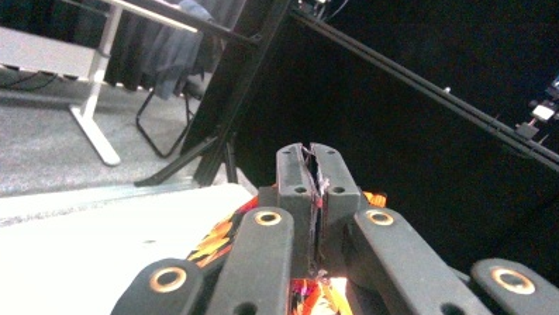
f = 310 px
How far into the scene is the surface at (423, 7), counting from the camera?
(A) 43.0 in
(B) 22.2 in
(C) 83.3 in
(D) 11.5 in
(A) 43.0 in
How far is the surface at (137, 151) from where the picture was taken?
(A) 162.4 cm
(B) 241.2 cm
(A) 162.4 cm
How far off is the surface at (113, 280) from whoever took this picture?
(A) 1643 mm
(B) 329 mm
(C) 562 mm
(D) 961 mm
(B) 329 mm
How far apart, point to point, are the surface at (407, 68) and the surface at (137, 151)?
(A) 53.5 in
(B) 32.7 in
(A) 53.5 in
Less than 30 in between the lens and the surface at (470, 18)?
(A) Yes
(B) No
(B) No
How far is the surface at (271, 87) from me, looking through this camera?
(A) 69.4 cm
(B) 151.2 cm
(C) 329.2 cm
(B) 151.2 cm
